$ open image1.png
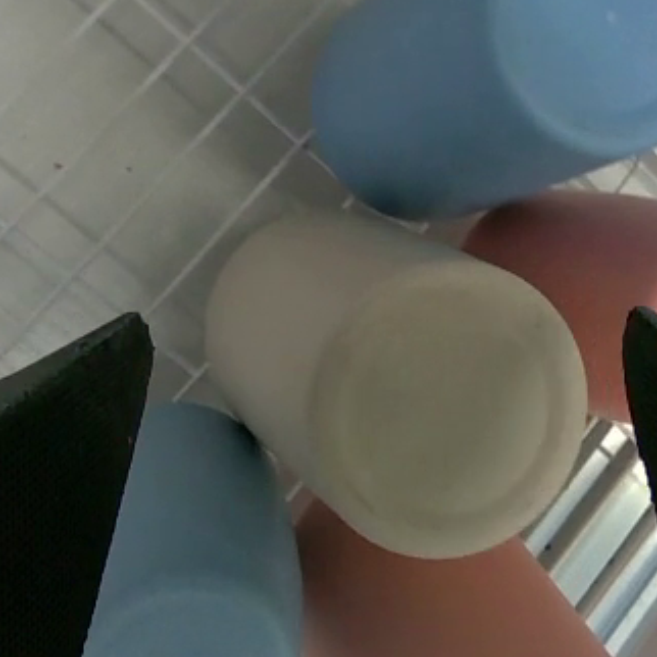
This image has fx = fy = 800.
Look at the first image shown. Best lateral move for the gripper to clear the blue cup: left.
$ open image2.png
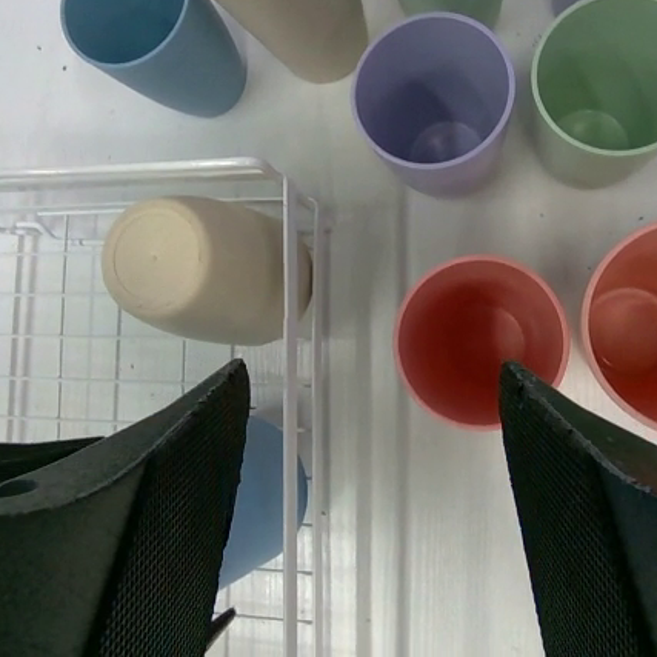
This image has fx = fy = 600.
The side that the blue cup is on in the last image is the left.
